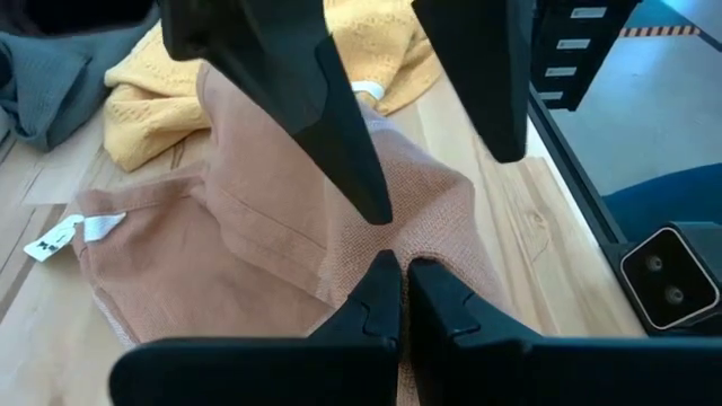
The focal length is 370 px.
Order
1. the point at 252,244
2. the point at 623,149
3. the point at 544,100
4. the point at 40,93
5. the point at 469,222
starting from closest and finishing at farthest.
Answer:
the point at 469,222 < the point at 252,244 < the point at 40,93 < the point at 544,100 < the point at 623,149

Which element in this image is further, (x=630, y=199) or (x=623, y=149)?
(x=623, y=149)

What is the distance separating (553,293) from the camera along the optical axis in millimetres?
217

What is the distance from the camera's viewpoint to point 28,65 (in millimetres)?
289

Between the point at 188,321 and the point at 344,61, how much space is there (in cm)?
24.2

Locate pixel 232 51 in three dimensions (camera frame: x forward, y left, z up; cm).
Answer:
(10.5, 3.8, 4.5)

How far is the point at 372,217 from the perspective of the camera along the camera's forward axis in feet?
0.319

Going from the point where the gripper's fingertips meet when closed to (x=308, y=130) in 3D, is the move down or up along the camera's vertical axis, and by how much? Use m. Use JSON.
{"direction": "up", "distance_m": 0.039}

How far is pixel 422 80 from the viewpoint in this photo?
1.130 feet

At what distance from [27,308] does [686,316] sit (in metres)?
0.354

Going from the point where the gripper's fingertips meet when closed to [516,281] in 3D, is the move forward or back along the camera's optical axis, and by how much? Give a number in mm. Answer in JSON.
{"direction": "forward", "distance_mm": 112}

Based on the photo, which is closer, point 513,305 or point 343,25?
point 513,305

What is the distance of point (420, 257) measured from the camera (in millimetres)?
98

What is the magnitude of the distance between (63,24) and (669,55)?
8.929 ft

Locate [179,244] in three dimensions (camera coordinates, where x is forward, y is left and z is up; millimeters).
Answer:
(231, 117, -24)

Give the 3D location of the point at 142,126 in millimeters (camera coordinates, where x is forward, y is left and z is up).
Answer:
(279, 171, 61)

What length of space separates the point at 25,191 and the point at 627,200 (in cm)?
76.2

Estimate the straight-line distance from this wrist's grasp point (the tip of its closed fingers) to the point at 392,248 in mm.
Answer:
7

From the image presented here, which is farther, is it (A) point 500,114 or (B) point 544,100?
(B) point 544,100

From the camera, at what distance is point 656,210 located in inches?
22.39

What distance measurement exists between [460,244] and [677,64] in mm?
2587

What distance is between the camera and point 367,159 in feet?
0.311

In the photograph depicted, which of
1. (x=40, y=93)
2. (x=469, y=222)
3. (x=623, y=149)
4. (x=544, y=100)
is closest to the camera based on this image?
(x=469, y=222)

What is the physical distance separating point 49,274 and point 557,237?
0.325 meters

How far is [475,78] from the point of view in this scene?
12.8 cm

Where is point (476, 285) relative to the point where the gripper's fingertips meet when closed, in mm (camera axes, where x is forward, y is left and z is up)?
(-8, -21, -3)

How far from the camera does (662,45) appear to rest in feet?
6.830
